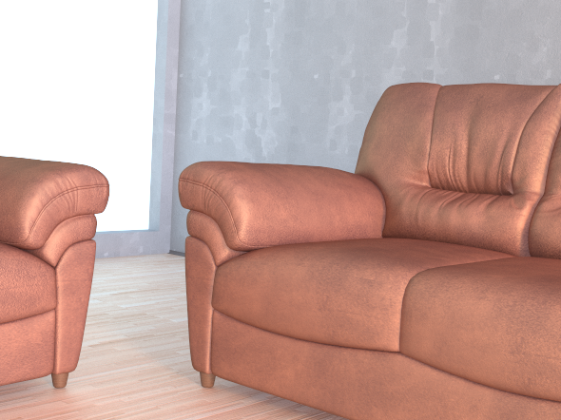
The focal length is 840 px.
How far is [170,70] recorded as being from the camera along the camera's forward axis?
5.09m

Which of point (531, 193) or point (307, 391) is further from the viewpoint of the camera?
point (531, 193)

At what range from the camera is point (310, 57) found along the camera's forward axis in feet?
14.5

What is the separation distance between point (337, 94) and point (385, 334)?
249cm

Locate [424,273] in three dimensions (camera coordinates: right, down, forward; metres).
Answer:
(0.34, 0.15, 1.96)

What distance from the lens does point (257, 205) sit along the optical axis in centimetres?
234

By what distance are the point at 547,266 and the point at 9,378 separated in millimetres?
1412

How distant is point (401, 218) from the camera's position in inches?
105

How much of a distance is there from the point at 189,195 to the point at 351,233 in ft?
1.75

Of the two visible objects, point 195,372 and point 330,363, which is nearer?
point 330,363

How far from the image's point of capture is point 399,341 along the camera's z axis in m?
1.96

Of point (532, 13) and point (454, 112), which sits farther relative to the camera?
point (532, 13)

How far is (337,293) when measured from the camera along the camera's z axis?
206cm

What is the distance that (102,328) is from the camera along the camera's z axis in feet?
10.3

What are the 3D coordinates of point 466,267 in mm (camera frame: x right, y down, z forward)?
(446, 138, 1991)

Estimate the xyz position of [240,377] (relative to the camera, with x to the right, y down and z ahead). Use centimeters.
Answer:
(-11, 46, 232)

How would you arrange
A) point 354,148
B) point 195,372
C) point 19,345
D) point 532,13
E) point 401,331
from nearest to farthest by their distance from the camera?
point 401,331 → point 19,345 → point 195,372 → point 532,13 → point 354,148

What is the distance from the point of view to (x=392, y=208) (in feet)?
8.93

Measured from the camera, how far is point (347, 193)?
2.67m

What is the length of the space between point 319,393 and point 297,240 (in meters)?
0.50

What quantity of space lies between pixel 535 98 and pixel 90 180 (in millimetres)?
1346

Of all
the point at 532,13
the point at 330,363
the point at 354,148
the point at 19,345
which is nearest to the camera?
the point at 330,363

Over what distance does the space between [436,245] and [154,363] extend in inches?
38.5
